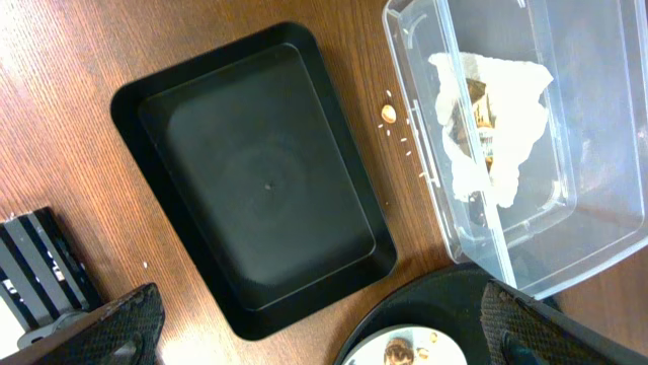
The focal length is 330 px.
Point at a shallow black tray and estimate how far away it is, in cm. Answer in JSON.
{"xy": [230, 122], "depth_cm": 32.9}
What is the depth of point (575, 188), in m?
0.41
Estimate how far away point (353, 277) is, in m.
0.38
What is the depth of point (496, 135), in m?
0.36
